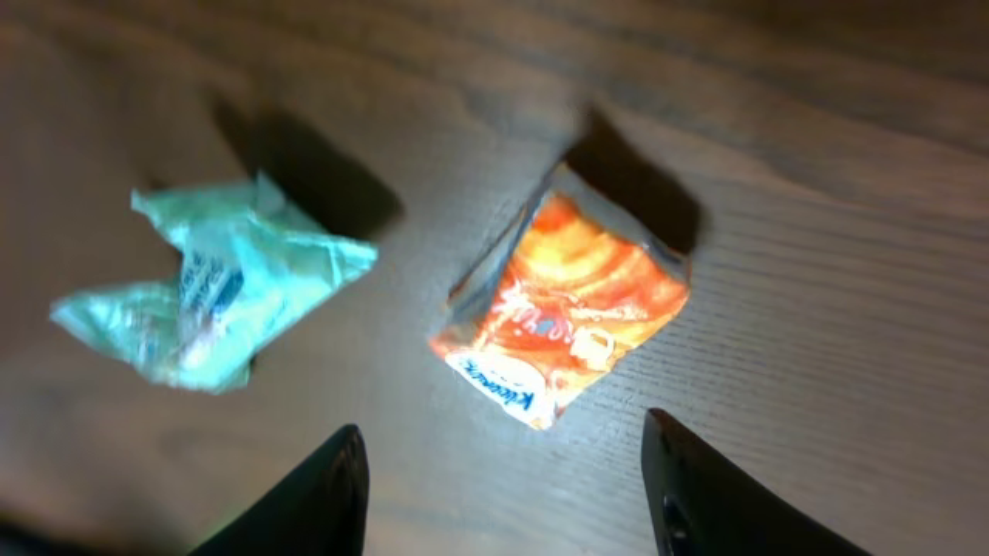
The orange packet is roughly 7 cm across.
The distance between the camera and the orange packet comes out to 14 cm.
